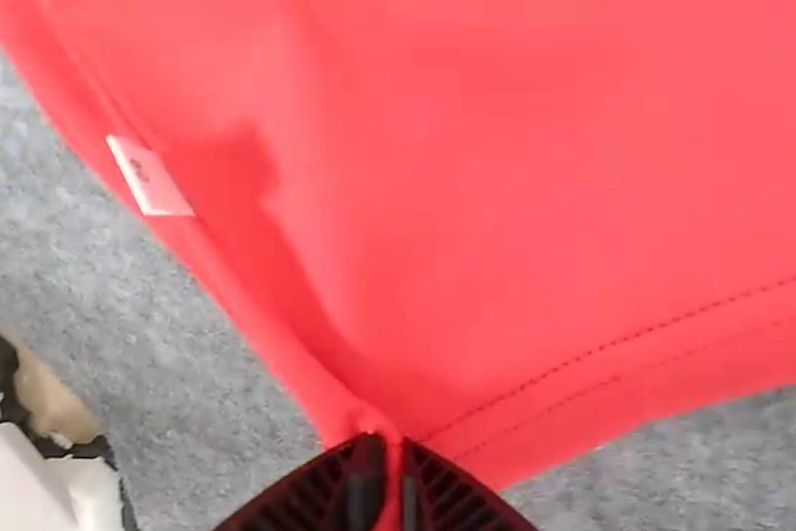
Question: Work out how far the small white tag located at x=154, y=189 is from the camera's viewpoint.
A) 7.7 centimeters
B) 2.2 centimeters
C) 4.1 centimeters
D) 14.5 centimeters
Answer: D

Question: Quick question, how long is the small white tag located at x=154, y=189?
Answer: 2.0 centimeters

